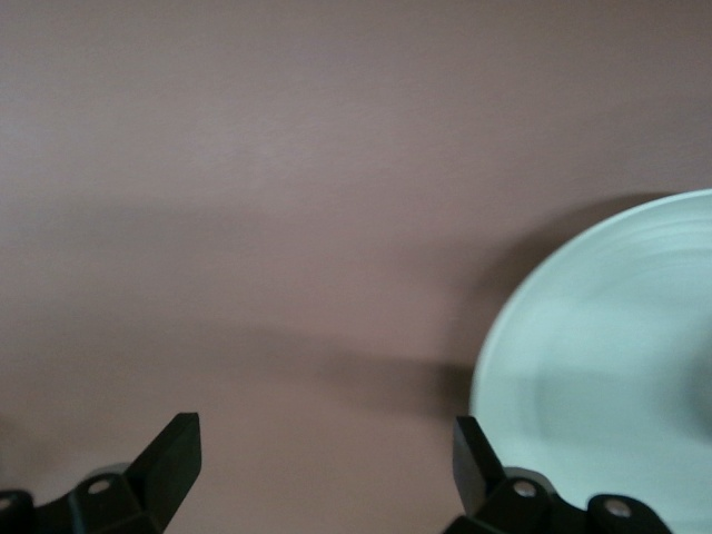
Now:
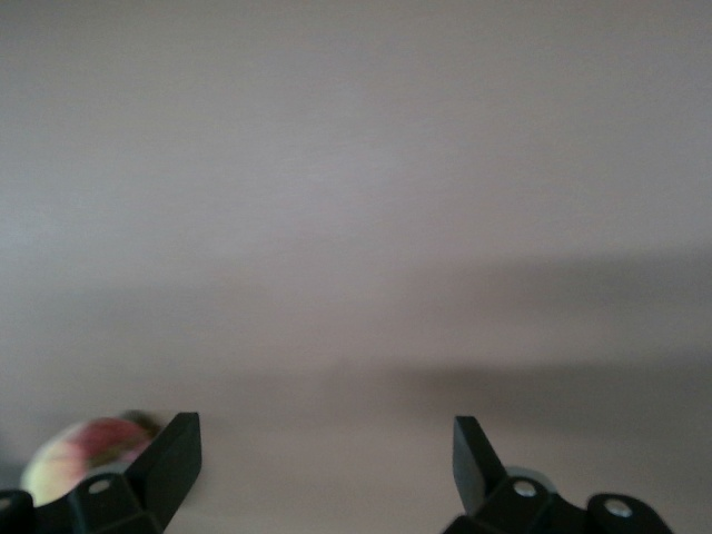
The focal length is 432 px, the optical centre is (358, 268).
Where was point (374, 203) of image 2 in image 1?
[117, 217]
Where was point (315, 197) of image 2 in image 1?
[68, 202]
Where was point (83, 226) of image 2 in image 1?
out of view
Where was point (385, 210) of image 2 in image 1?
[125, 226]
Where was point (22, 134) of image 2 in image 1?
out of view
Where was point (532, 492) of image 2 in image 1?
on the gripper
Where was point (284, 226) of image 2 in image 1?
[41, 223]
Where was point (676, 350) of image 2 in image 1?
[344, 391]
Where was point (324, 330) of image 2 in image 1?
[71, 324]
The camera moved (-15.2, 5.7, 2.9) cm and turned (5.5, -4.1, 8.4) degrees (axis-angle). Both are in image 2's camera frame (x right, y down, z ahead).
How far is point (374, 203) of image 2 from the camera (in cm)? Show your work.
In image 1: (117, 217)
Lens distortion: small
Without the rotation = (117, 217) rotated by (-5.5, 4.1, -8.4) degrees = (155, 292)
Parallax in x = 155 − 374 = -219 px
Pixels from centre = 155 − 358 = -203 px
Depth = (focal length × move right − pixels from centre × move ahead) / parallax = (432 × (-15.2) − (-203) × 2.9) / (-219) = (-6566.4 − (-588.7)) / (-219) = -5977.7 / (-219) = 27.3 cm
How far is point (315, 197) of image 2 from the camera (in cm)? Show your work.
In image 1: (68, 202)
Lens distortion: small
Without the rotation = (68, 202) rotated by (-5.5, 4.1, -8.4) degrees = (109, 284)
Parallax in x = 109 − 315 = -206 px
Pixels from centre = 109 − 358 = -249 px
Depth = (focal length × move right − pixels from centre × move ahead) / parallax = (432 × (-15.2) − (-249) × 2.9) / (-206) = (-6566.4 − (-722.1)) / (-206) = -5844.3 / (-206) = 28.4 cm
